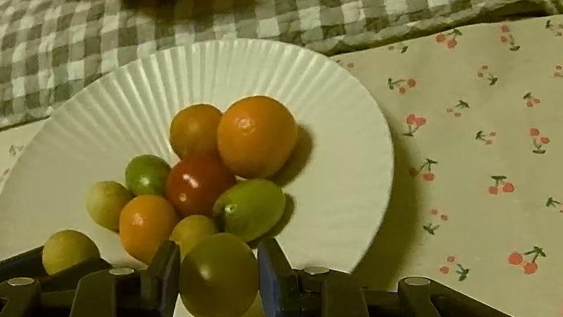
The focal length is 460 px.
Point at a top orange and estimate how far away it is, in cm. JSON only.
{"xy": [256, 132], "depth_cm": 21.5}
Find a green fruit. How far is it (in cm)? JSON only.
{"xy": [249, 210], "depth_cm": 20.0}
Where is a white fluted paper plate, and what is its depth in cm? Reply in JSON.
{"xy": [118, 118], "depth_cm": 28.5}
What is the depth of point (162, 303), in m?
0.099
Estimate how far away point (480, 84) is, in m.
0.245
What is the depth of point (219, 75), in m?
0.284
